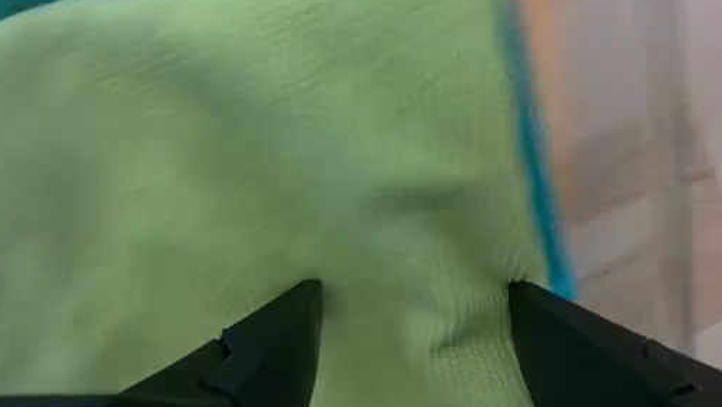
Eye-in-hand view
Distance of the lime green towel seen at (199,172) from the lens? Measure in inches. The z-distance from the camera to the lime green towel seen at (199,172) is 4.7 inches.
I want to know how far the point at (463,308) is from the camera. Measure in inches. Looking through the camera, the point at (463,308) is about 4.5 inches away.
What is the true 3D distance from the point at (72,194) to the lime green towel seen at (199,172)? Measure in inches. Going straight from the point at (72,194) to the lime green towel seen at (199,172) covers 1.4 inches.
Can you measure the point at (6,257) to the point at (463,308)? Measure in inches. Straight-line distance, the point at (6,257) to the point at (463,308): 4.8 inches.
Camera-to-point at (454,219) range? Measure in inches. The distance between the lens and the point at (454,219) is 4.4 inches.
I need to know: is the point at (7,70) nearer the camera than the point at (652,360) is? No
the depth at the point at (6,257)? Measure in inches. From the lens, the point at (6,257) is about 5.0 inches away.
